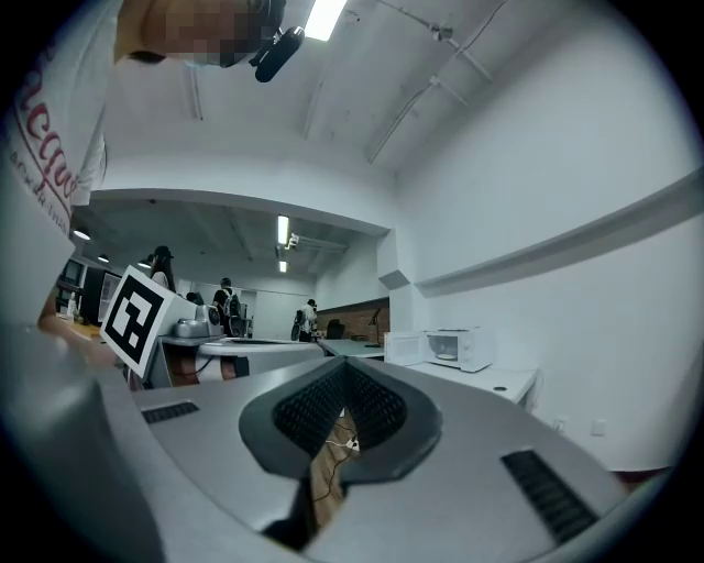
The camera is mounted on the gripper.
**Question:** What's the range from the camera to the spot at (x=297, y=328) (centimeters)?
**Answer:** 393.5 centimeters

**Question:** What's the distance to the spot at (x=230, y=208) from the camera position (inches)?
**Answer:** 131.1 inches

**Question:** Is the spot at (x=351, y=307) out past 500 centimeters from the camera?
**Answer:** nope

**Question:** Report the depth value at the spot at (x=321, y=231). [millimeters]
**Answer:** 4160 millimeters

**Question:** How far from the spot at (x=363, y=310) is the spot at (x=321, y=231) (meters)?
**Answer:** 2.298 meters

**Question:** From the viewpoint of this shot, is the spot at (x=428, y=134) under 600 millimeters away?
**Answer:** nope

